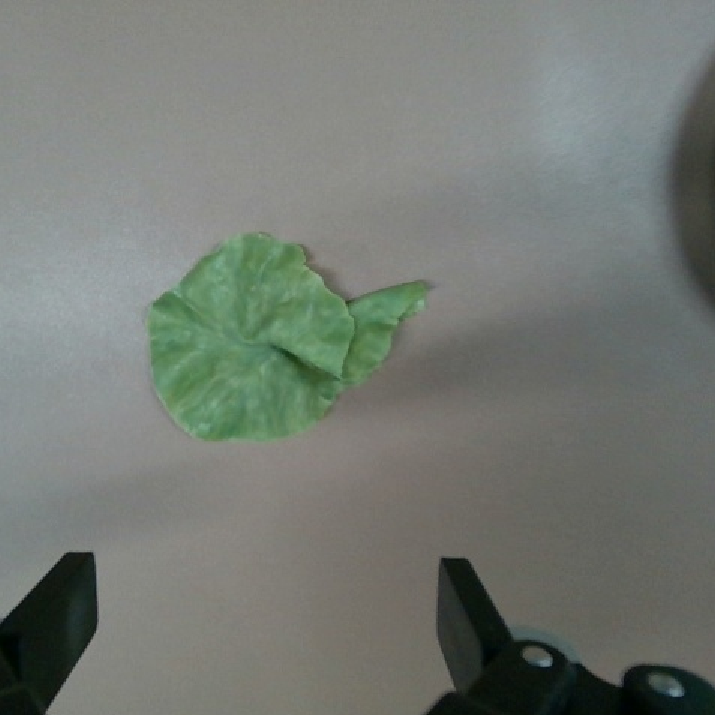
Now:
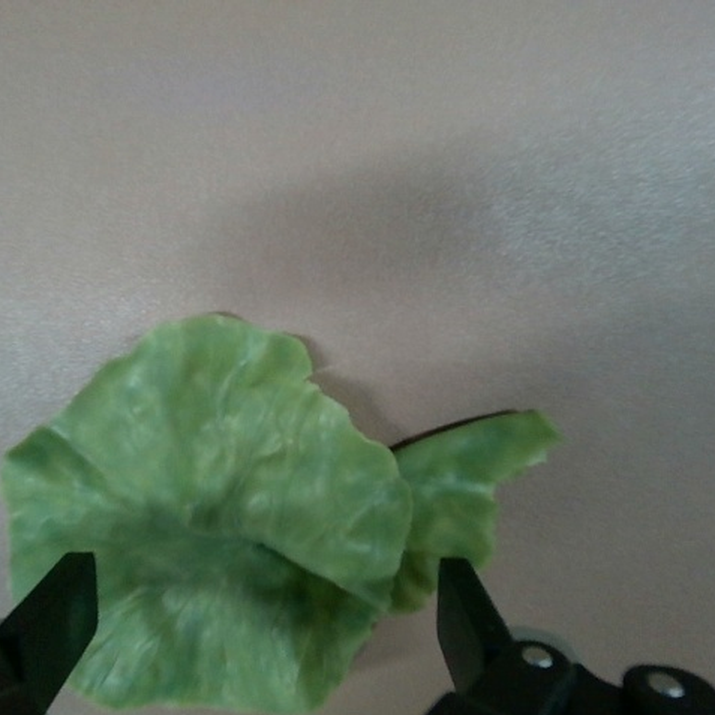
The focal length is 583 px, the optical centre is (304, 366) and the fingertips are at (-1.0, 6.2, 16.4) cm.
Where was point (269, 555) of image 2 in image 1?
[284, 353]
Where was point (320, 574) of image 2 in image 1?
[308, 361]
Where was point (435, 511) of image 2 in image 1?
[365, 330]
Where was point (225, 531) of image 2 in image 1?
[262, 341]
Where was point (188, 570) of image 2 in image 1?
[242, 364]
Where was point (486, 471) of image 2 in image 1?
[391, 310]
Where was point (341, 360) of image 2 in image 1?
[320, 257]
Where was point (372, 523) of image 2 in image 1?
[333, 335]
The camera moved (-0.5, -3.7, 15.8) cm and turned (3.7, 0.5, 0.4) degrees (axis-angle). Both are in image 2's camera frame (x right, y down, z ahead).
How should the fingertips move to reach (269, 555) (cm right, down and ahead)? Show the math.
Match in image 1: (284, 353)
Lens distortion: small
Corrected for the turn = (284, 353) rotated by (-3.7, -0.5, -0.4) degrees = (279, 391)
Shift in y = 391 − 555 = -164 px
Pixels from centre = 391 − 366 = 25 px
Depth = (focal length × move down − pixels from centre × move ahead) / shift = (583 × (-3.7) − 25 × 15.8) / (-164) = (-2157.1 − 395) / (-164) = -2552.1 / (-164) = 15.6 cm
Right of the camera = (x − centre x) × depth / focal length = (269 − 304) × 15.6 / 583 = -0.9 cm
Down from the camera = (y − centre y) × depth / focal length = (555 − 366) × 15.6 / 583 = 5.1 cm
From the fingertips = (right, down, depth) − fingertips = (-0.9, 5.1, 15.6) − (-1.0, 6.2, 16.4) = (0.1, -1.1, -0.8) cm
Would closing now pinch that exact spot? maybe
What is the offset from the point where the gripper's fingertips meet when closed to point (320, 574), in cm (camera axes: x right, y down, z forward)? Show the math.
Match in image 1: (308, 361)
Lens distortion: small
Corrected for the turn = (308, 361) rotated by (-3.7, -0.5, -0.4) degrees = (303, 399)
Shift in y = 399 − 574 = -175 px
Pixels from centre = 399 − 366 = 33 px
Depth = (focal length × move down − pixels from centre × move ahead) / shift = (583 × (-3.7) − 33 × 15.8) / (-175) = (-2157.1 − 521.4) / (-175) = -2678.5 / (-175) = 15.3 cm
Right of the camera = (x − centre x) × depth / focal length = (320 − 304) × 15.3 / 583 = 0.4 cm
Down from the camera = (y − centre y) × depth / focal length = (574 − 366) × 15.3 / 583 = 5.5 cm
From the fingertips = (right, down, depth) − fingertips = (0.4, 5.5, 15.3) − (-1.0, 6.2, 16.4) = (1.4, -0.7, -1.1) cm
Would closing now pinch that exact spot? yes
